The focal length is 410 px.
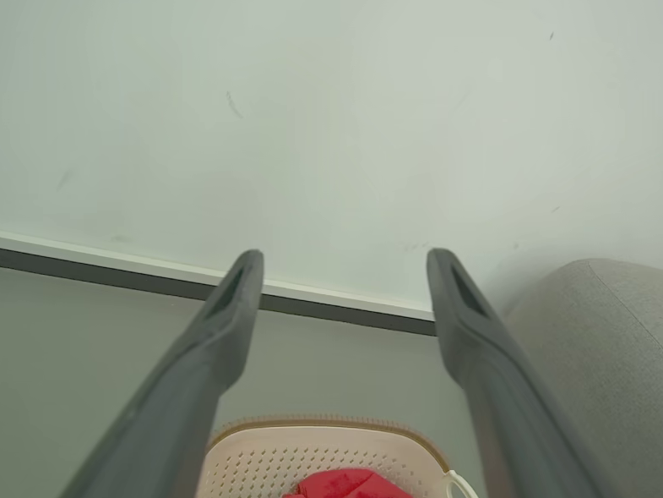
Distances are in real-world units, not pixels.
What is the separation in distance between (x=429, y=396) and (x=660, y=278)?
0.413 metres

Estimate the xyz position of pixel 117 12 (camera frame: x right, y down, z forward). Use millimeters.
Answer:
(-247, -274, 472)

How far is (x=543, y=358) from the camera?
0.620 meters

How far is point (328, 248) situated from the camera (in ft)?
2.287

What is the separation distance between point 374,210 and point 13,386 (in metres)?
0.545

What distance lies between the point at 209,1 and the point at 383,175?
324mm

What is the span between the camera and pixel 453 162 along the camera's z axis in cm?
63.5

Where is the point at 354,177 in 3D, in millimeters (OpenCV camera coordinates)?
(35, -108, 629)

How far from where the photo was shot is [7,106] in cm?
50.9

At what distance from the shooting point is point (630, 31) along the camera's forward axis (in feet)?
1.820

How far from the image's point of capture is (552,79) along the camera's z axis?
0.580 m

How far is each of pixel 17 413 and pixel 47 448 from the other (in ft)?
0.200

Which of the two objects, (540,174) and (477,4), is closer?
(477,4)

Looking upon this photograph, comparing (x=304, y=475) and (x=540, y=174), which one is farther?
(x=540, y=174)

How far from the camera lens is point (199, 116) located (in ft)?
1.803

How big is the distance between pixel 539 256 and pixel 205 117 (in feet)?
2.069

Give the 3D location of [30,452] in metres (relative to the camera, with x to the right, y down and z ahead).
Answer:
(-0.339, 0.230, 0.454)

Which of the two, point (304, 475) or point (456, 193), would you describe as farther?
point (456, 193)

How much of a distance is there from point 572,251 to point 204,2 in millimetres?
736

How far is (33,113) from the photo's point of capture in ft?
1.702

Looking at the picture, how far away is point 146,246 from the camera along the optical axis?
2.129 feet
